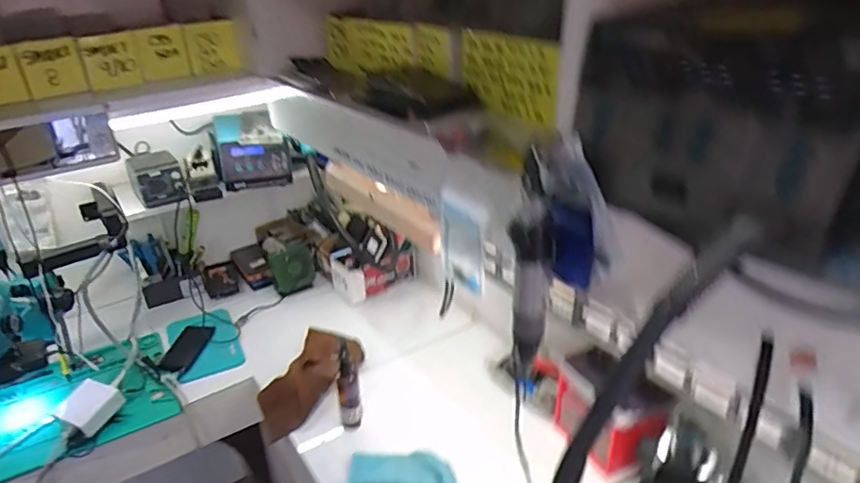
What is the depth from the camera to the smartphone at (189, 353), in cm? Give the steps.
Opposite edges: (204, 326), (168, 373)
True size across the view ≈ 12.3 cm
Size in the image = √((204 - 168)² + (373 - 326)²) = 59 px
Focal length ≈ 560 px
Depth = focal length · true size / size in the image = 560 · 12.3 / 59 = 116.7 cm
